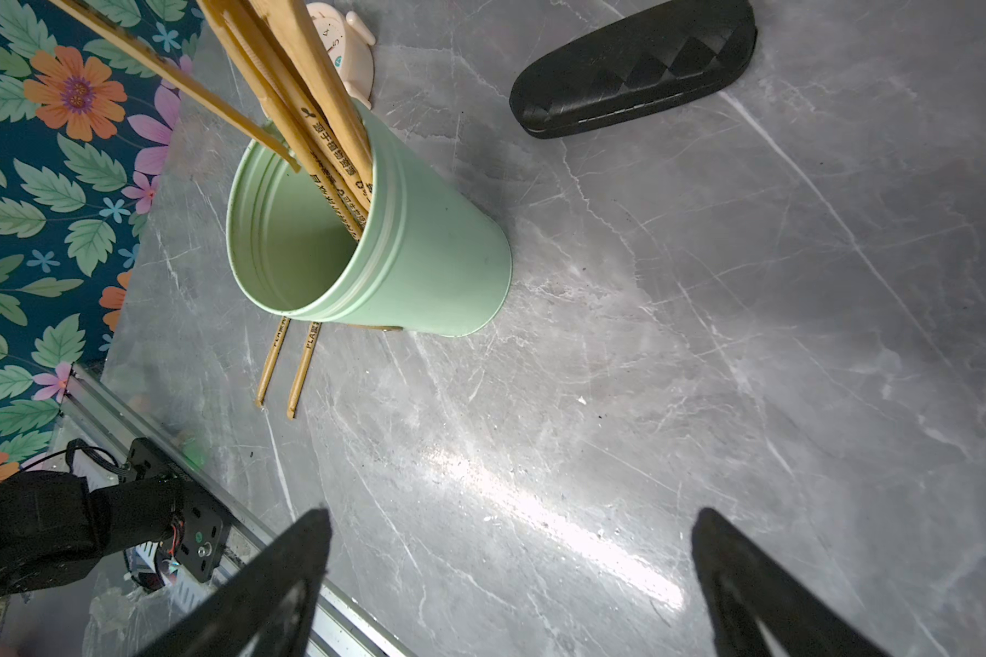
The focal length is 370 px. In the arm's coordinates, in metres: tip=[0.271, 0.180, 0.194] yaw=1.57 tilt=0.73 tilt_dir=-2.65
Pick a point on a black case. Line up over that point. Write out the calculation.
Black case: pixel (671, 53)
Where the gripper would land: (600, 440)
Error right in the picture ~ 0.059 m
Error up in the picture ~ 0.230 m
Picture right, in the arm's axes = (cos(yaw), sin(yaw)) = (cos(1.57), sin(1.57)) = (0.001, 1.000)
Picture up, in the arm's axes = (-sin(yaw), cos(yaw)) = (-1.000, 0.001)
Move = error right * picture right + error up * picture up = 0.059 * (0.001, 1.000) + 0.230 * (-1.000, 0.001) = (-0.230, 0.059) m
Target = tip + move = (0.271, 0.180) + (-0.230, 0.059) = (0.041, 0.239) m
Length of the move = sqrt((-0.230)**2 + 0.059**2) = 0.237 m
Lined up already (within 0.02 m)? 0.237 >= 0.02, so no
